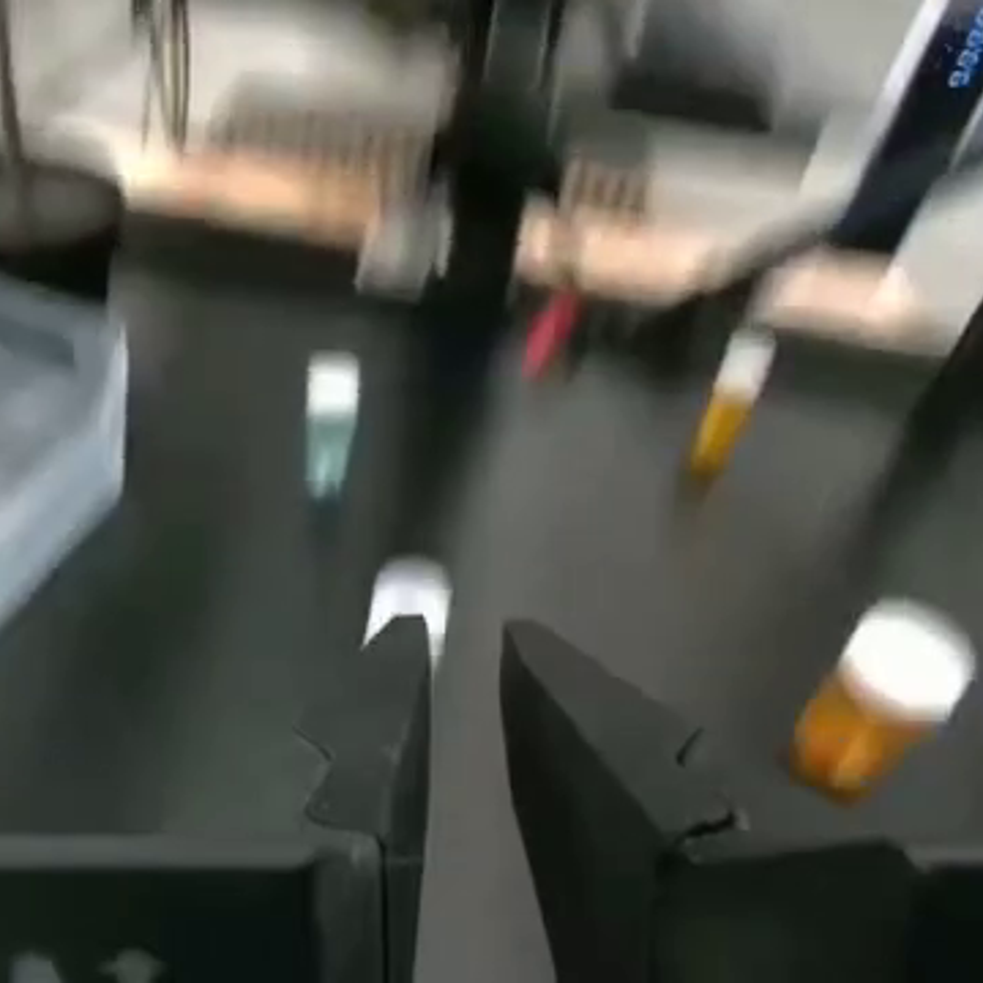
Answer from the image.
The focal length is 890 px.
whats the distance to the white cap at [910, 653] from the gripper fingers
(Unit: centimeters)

33.1

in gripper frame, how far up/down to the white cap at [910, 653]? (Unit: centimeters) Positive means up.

-12.9

